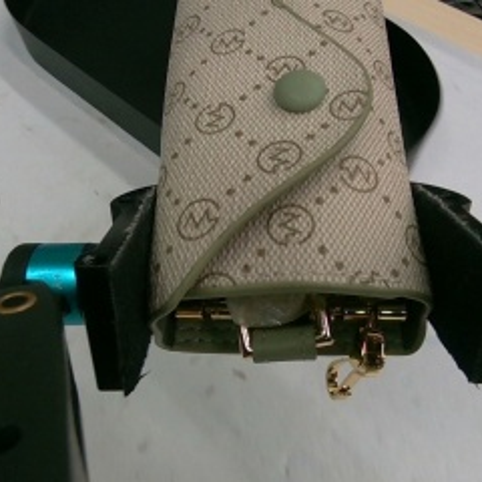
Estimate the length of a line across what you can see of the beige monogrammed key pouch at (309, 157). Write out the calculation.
Real size ≈ 5.4 cm
Endpoints: (164, 159), (403, 157)
Size in the image = √((403 − 164)² + (159 − 157)²) = 239 px
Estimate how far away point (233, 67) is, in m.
0.104
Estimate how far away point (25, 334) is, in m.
0.064
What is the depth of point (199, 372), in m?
0.183
